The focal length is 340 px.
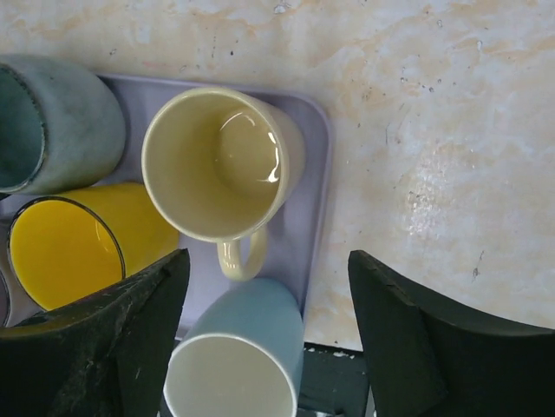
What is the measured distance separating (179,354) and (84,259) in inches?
5.23

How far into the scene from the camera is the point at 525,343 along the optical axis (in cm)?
4.6

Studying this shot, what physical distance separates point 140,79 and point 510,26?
0.867ft

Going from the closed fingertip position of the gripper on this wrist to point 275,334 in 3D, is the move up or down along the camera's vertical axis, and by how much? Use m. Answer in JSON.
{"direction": "down", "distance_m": 0.052}

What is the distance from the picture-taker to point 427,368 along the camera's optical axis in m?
0.07

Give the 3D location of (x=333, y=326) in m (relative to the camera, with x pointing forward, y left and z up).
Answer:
(0.291, -0.048, -0.098)

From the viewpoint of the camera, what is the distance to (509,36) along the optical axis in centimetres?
22.0

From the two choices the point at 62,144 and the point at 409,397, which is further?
the point at 62,144

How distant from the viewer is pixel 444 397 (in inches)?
2.70

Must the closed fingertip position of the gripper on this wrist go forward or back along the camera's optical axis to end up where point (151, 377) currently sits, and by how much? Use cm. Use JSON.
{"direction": "back", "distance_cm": 4.4}

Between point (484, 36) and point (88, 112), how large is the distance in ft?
0.88

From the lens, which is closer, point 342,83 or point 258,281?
point 342,83

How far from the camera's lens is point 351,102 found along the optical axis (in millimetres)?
247

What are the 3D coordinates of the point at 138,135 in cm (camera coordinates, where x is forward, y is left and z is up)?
(27.9, 11.5, 6.3)

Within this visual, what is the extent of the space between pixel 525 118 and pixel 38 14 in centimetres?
38.0

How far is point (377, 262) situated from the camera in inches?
4.84

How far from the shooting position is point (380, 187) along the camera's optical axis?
25.7cm

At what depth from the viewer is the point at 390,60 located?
0.24 meters

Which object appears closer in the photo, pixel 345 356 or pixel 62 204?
pixel 62 204

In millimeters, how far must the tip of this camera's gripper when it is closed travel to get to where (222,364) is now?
90

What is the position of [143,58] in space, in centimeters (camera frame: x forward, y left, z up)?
(26.7, 10.6, 12.1)

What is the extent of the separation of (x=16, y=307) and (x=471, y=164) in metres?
0.34

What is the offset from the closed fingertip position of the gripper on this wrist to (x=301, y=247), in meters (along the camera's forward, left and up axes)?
(0.128, -0.023, -0.009)

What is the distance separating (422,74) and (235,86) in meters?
0.14

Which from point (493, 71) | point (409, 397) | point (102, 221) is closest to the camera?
point (409, 397)

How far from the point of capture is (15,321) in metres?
0.24

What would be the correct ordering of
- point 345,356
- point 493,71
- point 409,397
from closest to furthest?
point 409,397 → point 493,71 → point 345,356
